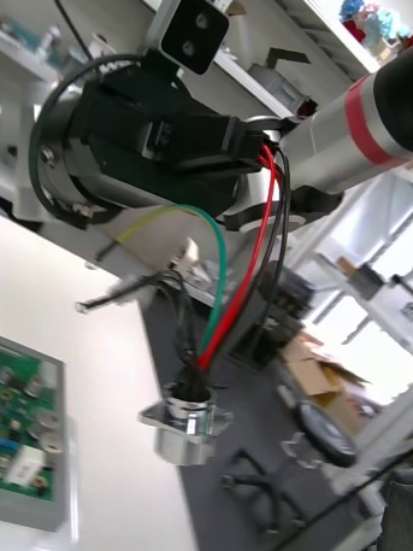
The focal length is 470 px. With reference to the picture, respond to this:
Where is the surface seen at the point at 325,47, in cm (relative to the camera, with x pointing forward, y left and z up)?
(275.7, -68.1, 130.7)

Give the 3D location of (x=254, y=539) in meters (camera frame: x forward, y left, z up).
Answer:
(1.839, -0.190, -1.045)

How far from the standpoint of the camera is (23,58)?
2230 millimetres

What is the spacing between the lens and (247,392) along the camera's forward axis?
2855mm

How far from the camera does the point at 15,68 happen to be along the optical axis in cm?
235.5

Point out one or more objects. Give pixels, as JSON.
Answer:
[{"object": "socket", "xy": [188, 435]}]

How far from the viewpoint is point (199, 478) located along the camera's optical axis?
1918 millimetres

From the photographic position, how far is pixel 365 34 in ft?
7.962

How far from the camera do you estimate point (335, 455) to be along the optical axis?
1.871 m

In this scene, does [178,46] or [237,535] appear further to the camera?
[237,535]

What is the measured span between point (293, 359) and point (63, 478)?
3.126m

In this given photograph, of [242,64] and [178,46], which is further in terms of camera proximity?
[242,64]

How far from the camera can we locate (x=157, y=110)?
269mm

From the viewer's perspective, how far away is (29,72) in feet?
7.794

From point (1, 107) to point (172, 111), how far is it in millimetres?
2471

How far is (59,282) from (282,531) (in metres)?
1.697

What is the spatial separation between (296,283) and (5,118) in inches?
75.62

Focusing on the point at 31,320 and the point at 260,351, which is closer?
the point at 31,320
